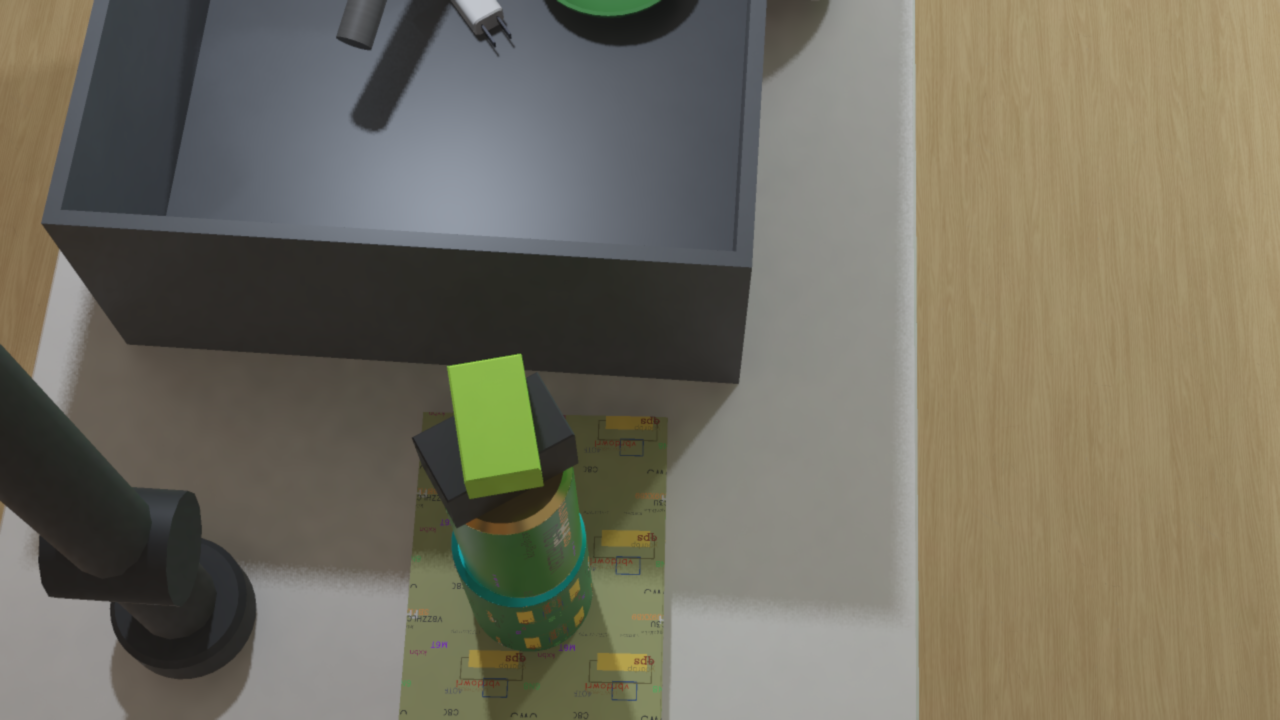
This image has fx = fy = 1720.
Measured from the camera, the block at (x=494, y=426) is 766mm away.
From the lens, point (x=702, y=299) is about 993mm away.
Measured from the camera, the farther of point (x=358, y=649) and point (x=1194, y=678) is point (x=1194, y=678).
